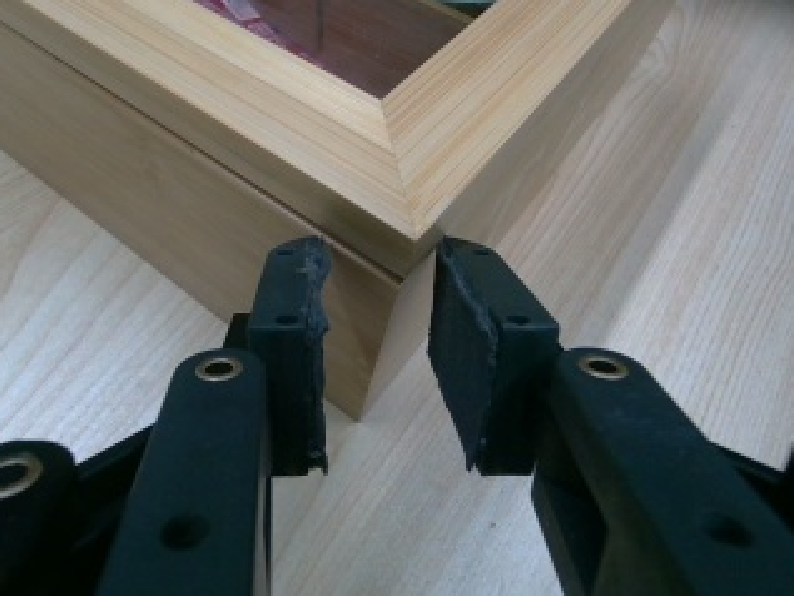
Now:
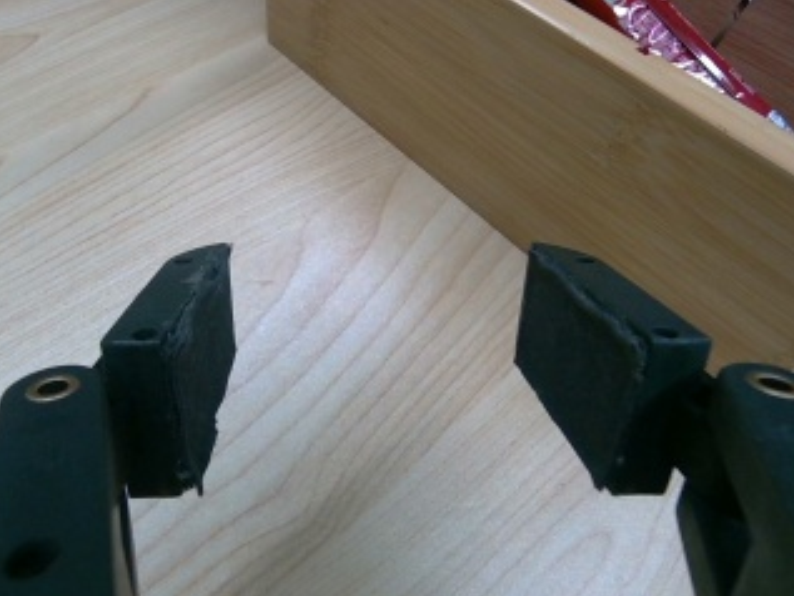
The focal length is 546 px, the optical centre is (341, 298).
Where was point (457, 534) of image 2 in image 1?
out of view
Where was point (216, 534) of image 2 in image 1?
out of view
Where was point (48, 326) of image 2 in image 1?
out of view
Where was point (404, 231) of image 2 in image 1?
[41, 281]
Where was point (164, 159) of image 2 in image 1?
out of view
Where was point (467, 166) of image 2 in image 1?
[92, 200]
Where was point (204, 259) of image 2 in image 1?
on the gripper
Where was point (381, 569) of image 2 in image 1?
out of view
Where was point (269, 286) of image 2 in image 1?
out of view
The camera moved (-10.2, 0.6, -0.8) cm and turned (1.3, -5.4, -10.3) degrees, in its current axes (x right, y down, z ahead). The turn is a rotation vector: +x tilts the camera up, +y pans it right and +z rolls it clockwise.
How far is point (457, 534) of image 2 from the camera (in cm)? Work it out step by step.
In image 1: out of view, so can't triangulate
Estimated depth ≈ 14.3 cm
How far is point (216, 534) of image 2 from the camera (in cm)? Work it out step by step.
In image 1: out of view, so can't triangulate
Estimated depth ≈ 13.9 cm
